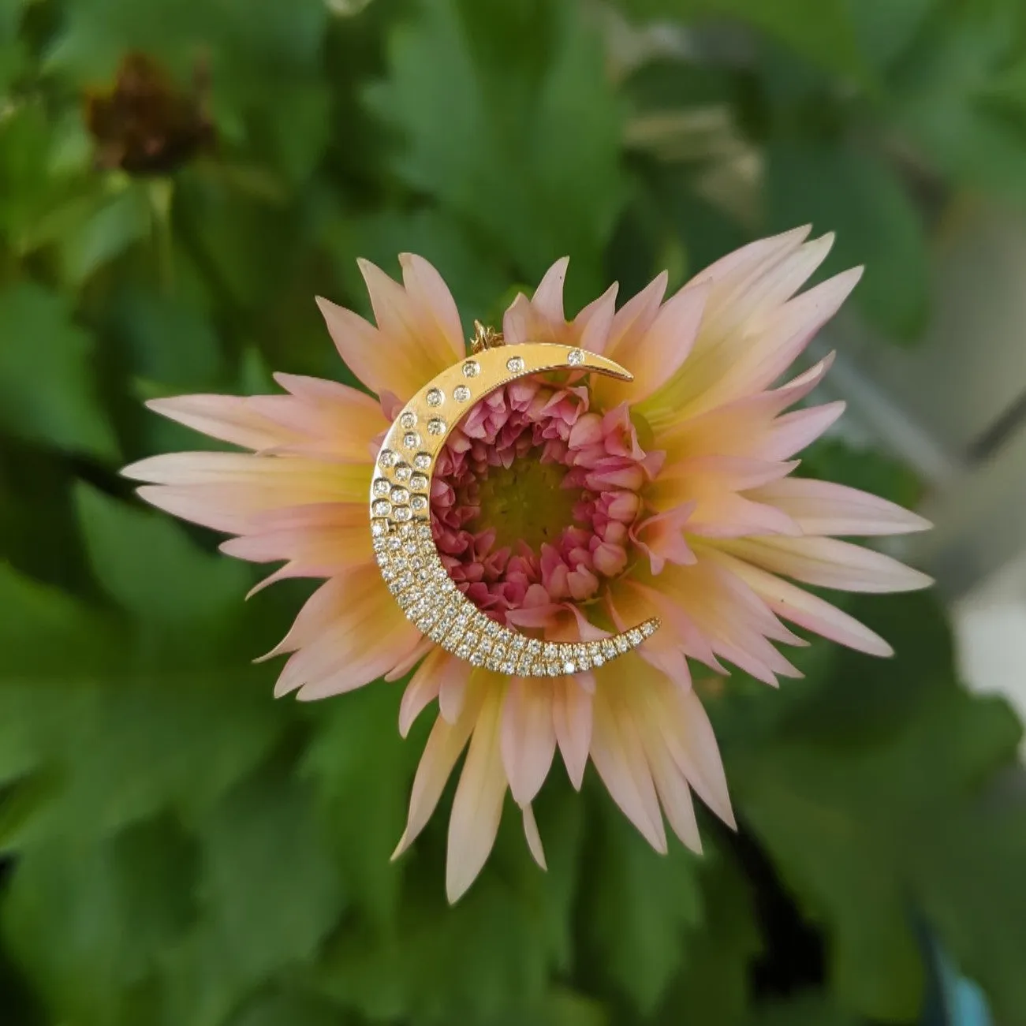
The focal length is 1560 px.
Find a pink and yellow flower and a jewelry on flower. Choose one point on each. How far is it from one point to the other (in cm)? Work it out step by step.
Pink and yellow flower: pixel (562, 524), depth ~ 18.4 cm
Jewelry on flower: pixel (413, 515), depth ~ 17.0 cm
Gap in the image plane ~ 1.7 cm
Depth gap = 18.4 - 17.0 = 1.4 cm
Straight-line distance = sqrt(gap in the image plane**2 + depth gap**2) = sqrt(1.7**2 + 1.4**2) = 2.2 cm
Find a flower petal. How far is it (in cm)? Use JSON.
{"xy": [244, 486], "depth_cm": 17.4}
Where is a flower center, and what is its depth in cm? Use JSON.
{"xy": [538, 497], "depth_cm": 18.3}
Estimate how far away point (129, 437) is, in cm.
26.5
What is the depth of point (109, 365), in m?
0.27
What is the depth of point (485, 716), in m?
0.18
